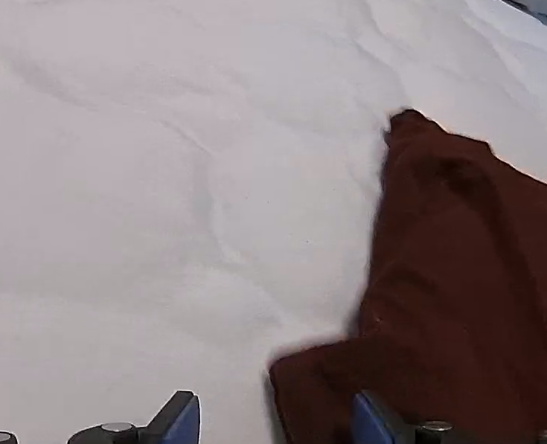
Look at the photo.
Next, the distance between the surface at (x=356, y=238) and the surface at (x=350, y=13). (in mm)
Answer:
231 mm
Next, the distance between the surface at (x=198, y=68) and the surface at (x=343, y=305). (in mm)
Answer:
164 mm
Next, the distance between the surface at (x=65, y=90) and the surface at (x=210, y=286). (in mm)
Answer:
135 mm
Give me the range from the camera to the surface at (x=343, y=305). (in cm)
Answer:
23.6 cm
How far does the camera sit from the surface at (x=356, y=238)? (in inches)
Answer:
10.4 in
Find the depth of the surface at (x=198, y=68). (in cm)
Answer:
31.2 cm
